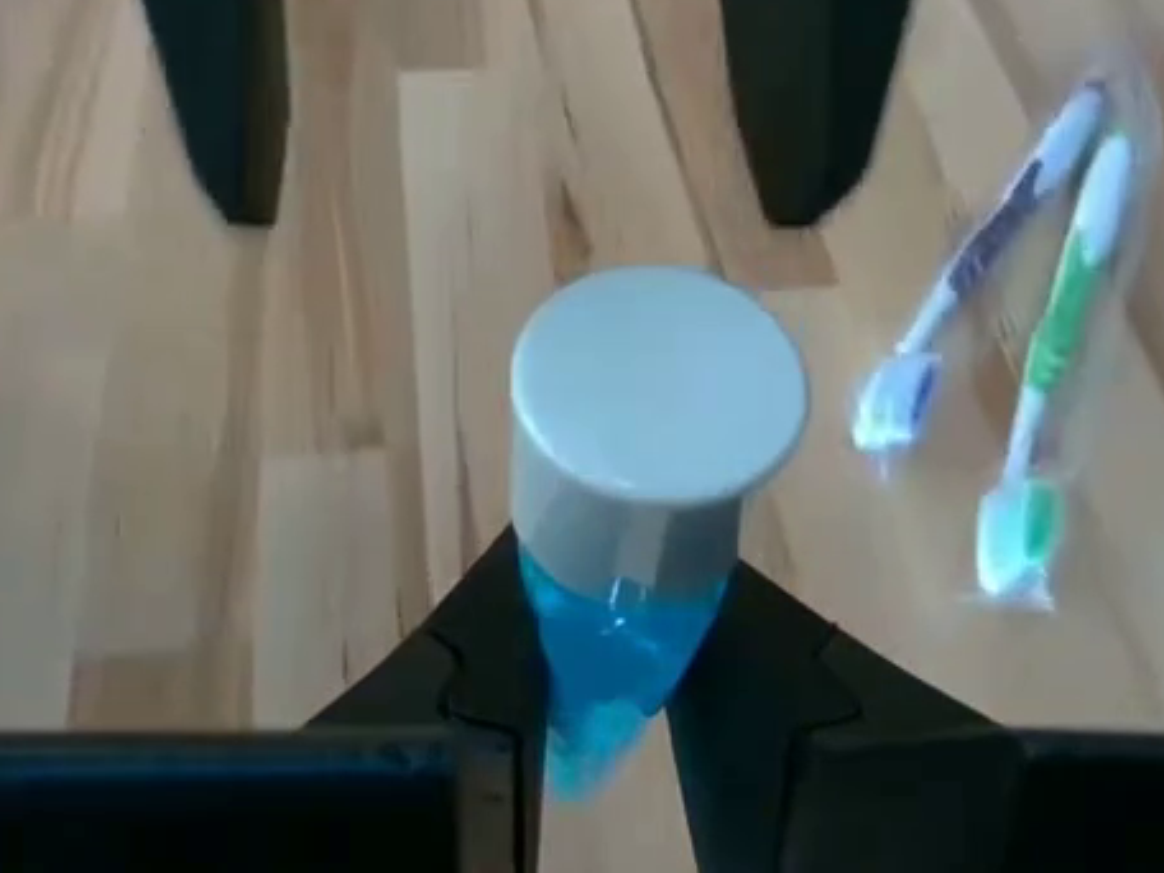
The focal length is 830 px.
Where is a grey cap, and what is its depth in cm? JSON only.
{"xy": [647, 476], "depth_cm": 5.8}
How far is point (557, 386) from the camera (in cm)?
6.2
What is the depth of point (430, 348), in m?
0.242
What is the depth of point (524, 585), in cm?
8.3
